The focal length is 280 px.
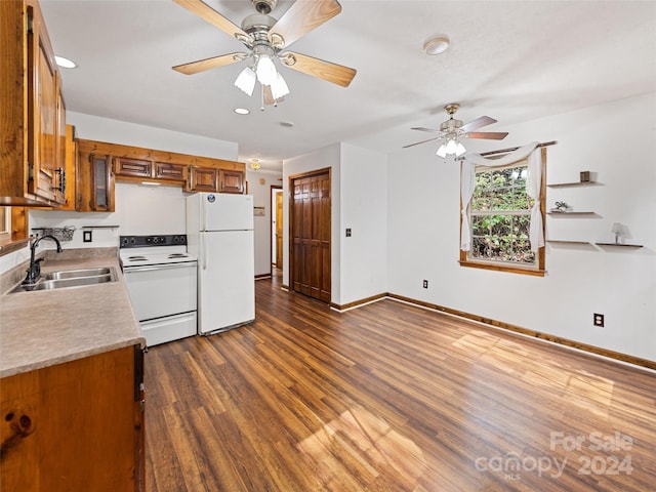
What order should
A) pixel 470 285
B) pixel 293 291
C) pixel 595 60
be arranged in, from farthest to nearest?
pixel 293 291 → pixel 470 285 → pixel 595 60

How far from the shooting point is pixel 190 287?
10.9 ft

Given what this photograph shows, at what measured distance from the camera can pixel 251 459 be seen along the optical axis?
5.38 ft

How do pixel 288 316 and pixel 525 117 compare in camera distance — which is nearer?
pixel 525 117

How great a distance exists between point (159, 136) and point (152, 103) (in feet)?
2.74

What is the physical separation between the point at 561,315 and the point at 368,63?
3352 mm

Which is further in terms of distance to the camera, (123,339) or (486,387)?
(486,387)

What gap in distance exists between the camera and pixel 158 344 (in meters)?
3.10

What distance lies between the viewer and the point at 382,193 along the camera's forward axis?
4.96 meters

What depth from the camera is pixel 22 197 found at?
1.00 meters

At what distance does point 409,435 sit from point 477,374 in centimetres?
109

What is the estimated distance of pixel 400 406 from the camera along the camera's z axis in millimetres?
2121

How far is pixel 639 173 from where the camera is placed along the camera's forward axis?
268cm

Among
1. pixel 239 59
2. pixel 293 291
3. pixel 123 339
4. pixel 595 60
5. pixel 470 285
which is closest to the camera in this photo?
pixel 123 339

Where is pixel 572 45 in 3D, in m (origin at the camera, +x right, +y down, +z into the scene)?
(1.65, -1.36, 1.89)

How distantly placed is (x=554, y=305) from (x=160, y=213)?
494 cm

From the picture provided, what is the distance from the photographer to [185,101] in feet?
9.05

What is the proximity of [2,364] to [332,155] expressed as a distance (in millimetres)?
4117

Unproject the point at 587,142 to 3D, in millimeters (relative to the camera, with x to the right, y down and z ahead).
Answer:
(2741, -1087, 2943)

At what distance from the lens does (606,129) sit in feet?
9.30

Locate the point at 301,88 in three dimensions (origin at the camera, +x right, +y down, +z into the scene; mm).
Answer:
(-233, -1405, 2492)

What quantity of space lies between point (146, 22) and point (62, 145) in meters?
0.98

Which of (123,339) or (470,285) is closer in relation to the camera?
(123,339)
